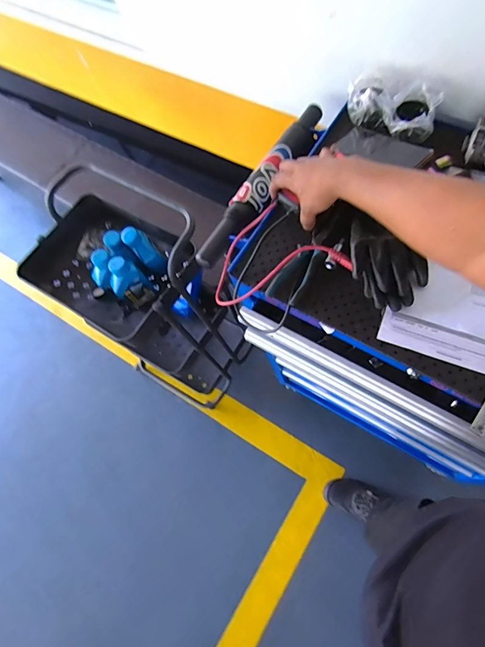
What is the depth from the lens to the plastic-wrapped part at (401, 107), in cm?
69.0
